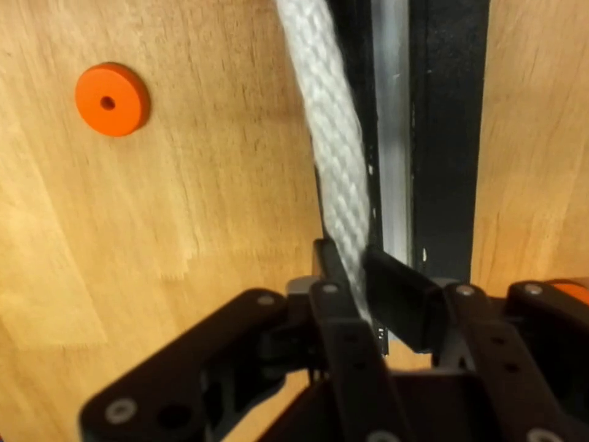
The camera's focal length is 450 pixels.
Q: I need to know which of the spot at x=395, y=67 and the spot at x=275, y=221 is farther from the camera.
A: the spot at x=275, y=221
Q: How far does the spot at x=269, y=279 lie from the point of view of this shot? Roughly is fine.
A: roughly 300 mm
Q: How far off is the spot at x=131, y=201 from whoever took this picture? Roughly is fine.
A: roughly 272 mm
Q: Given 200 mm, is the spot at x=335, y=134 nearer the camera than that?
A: yes
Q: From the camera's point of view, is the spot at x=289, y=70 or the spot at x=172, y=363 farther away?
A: the spot at x=289, y=70
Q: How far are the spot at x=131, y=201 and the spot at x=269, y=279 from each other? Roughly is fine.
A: roughly 102 mm
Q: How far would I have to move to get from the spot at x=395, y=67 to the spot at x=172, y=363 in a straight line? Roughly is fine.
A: roughly 133 mm
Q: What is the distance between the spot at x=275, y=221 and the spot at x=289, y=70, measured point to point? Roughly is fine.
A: roughly 90 mm
